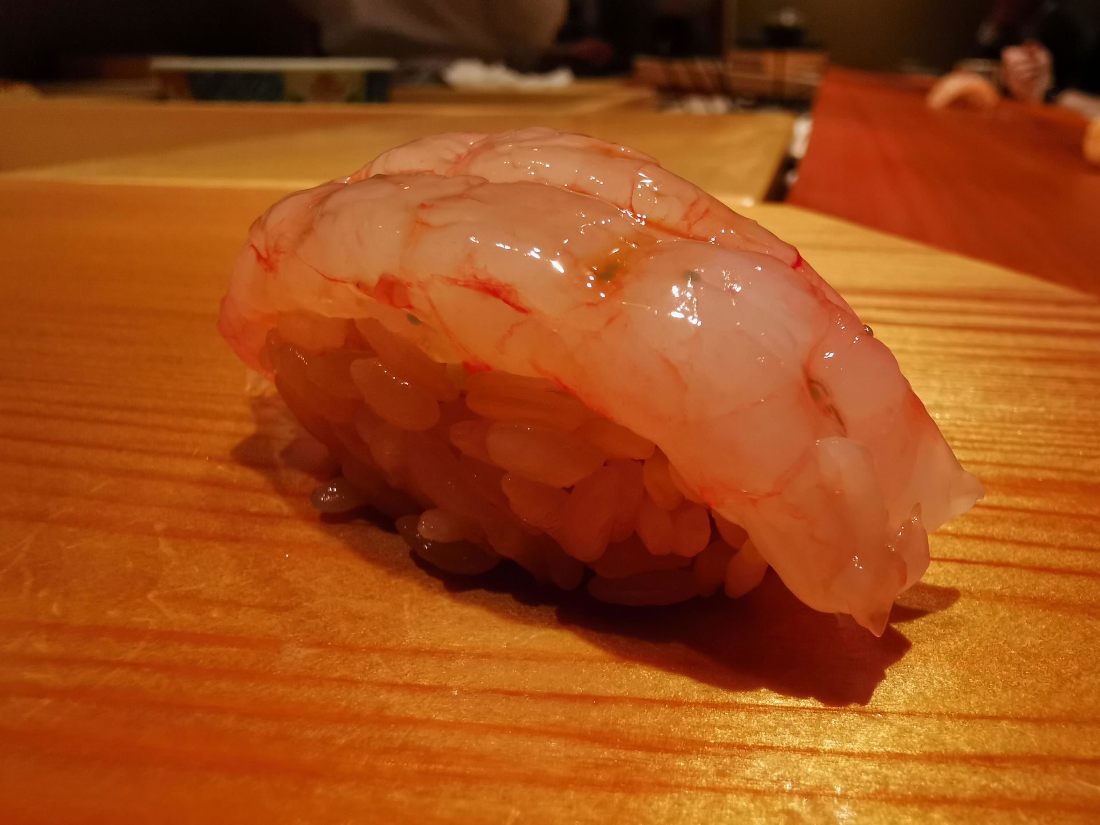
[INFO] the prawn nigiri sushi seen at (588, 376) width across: 0.031m
